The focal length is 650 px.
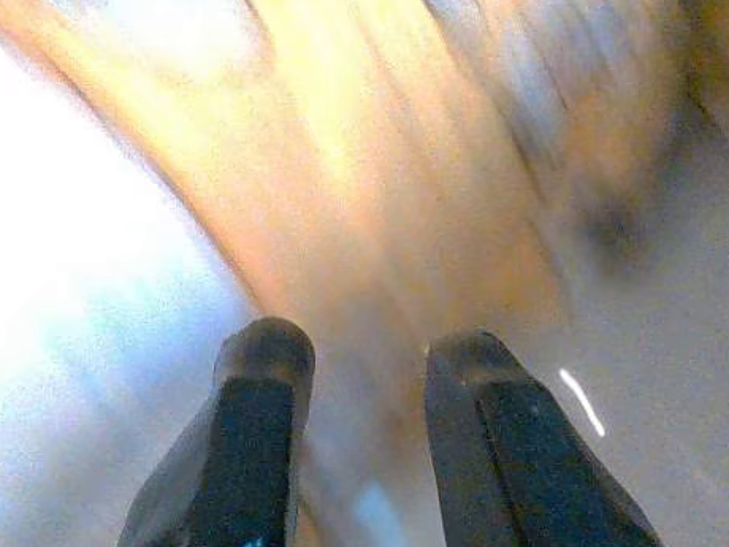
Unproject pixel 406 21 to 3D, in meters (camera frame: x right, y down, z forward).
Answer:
(0.025, -0.154, 0.405)

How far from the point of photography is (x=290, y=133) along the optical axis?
323 millimetres

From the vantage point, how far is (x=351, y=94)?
0.35 m

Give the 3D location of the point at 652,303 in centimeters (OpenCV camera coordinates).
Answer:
(36.3, 3.9, 84.8)

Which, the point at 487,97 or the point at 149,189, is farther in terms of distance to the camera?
the point at 487,97

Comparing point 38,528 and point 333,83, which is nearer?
point 38,528

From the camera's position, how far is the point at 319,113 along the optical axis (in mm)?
337

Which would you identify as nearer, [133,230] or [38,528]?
[38,528]

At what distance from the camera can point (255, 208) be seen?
302mm

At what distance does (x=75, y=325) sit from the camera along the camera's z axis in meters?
0.24

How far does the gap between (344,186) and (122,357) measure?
0.472 feet

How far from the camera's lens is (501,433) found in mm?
70

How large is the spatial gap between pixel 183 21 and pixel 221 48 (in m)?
0.03

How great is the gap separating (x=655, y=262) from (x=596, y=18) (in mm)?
352

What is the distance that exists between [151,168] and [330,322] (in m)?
0.11

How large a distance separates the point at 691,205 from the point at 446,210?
2.004 feet

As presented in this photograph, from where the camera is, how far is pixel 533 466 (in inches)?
2.62

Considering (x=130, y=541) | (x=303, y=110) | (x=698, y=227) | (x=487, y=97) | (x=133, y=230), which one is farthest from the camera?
(x=698, y=227)

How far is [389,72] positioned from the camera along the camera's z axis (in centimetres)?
37.8

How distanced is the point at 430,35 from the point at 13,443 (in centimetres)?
33.0

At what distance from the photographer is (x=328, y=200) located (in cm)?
32.4

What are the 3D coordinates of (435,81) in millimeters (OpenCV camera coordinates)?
(42, -116, 403)

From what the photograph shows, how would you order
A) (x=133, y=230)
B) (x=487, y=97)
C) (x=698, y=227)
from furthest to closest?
(x=698, y=227) > (x=487, y=97) > (x=133, y=230)
